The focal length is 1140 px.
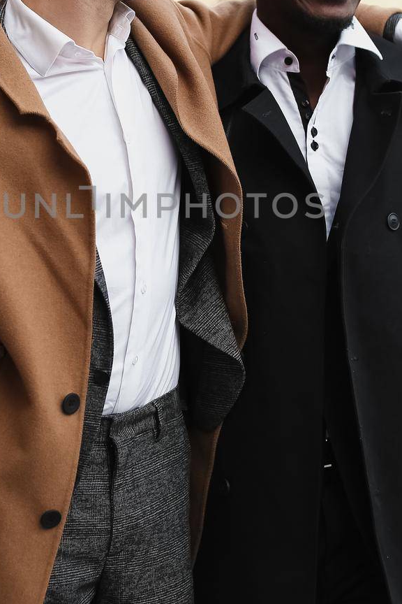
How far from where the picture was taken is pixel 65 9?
1951mm

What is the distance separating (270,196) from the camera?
7.01ft

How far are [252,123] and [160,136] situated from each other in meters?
0.21

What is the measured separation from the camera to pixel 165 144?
6.80 ft

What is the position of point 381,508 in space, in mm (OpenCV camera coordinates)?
(325, 371, 2123)

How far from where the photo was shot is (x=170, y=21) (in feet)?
7.15

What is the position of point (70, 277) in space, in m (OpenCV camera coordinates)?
(-0.21, -0.04, 1.86)

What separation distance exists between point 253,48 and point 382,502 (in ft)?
2.98

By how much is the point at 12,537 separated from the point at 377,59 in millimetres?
1123

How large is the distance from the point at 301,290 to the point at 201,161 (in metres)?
0.30

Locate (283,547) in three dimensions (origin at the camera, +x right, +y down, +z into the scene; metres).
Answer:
(0.15, 0.45, 2.18)

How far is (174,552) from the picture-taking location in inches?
83.4

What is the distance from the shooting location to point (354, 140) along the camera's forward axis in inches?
85.4

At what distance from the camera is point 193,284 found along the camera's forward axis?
6.92ft

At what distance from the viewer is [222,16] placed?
2.40 metres

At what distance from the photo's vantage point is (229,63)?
7.47 ft

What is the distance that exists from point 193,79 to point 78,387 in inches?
24.6

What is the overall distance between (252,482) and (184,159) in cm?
63
